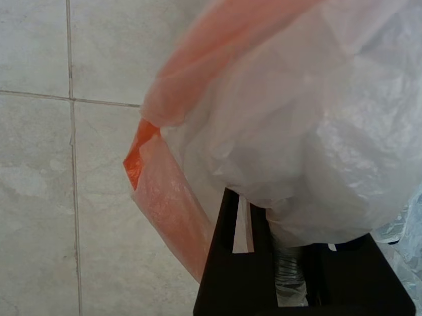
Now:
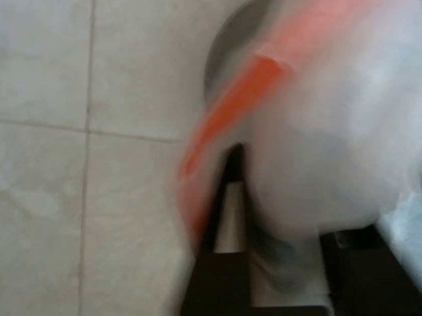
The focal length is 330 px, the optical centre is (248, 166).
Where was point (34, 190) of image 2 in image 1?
[18, 167]
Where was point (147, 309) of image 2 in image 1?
[150, 289]
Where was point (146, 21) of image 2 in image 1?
out of view
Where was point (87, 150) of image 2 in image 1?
[72, 121]
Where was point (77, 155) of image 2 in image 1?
[62, 126]
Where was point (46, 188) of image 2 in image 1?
[31, 164]
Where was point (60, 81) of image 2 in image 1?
[35, 41]
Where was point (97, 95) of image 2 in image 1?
[79, 56]
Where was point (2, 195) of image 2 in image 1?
out of view
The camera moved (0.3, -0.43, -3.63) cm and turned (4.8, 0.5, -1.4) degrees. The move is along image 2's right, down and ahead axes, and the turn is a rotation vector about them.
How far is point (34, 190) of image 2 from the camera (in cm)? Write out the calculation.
Match in image 1: (18, 167)
Lens distortion: small
With the camera's turn undone = (18, 167) rotated by (-4.8, -0.5, 1.4) degrees = (13, 189)
Parallax in x = 13 - 34 = -21 px
Pixels from centre = 13 - 248 = -235 px
Depth = (focal length × move right - pixels from centre × move ahead) / parallax = (330 × 0.3 - (-235) × (-3.63)) / (-21) = (99 - 853.05) / (-21) = -754.05 / (-21) = 35.9 cm
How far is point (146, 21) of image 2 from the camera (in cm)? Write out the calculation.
Match in image 1: out of view, so can't triangulate
Estimated depth ≈ 32.6 cm
